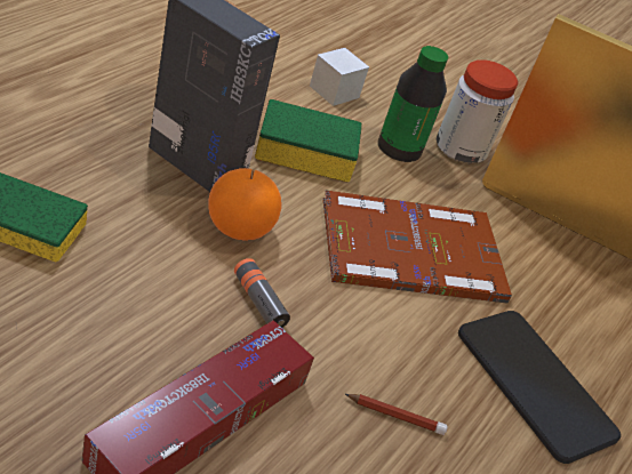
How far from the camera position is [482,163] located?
1.040m

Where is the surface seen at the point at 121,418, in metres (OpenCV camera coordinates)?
(-0.138, 0.129, 0.631)

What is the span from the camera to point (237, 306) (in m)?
0.785

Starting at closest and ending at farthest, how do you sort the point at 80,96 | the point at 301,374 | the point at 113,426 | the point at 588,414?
1. the point at 113,426
2. the point at 301,374
3. the point at 588,414
4. the point at 80,96

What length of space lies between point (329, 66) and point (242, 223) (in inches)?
11.99

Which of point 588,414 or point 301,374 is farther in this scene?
point 588,414

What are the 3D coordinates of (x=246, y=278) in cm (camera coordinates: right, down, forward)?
(-6.2, 3.6, 79.0)

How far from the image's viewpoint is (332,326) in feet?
2.609

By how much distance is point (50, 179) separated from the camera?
2.784ft

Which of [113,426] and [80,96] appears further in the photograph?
[80,96]

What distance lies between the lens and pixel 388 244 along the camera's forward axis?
87.7 cm

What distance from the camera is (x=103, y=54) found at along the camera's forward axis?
1.024 m

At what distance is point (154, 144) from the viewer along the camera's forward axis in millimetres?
909

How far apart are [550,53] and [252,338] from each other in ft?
1.336

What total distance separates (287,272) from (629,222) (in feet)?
1.219

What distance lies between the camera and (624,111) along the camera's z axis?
0.868 meters

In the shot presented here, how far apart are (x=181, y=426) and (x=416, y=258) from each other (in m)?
0.325
